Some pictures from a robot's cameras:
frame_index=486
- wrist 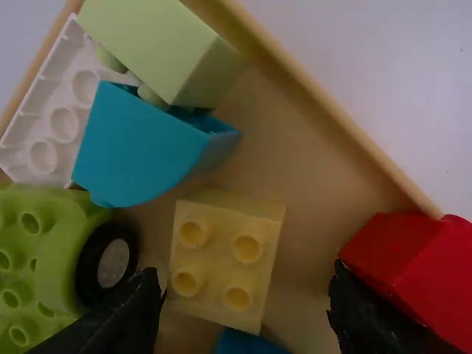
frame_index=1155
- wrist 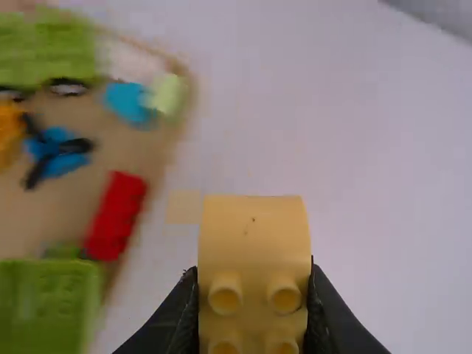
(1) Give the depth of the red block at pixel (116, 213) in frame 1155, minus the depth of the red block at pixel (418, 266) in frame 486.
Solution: 155 mm
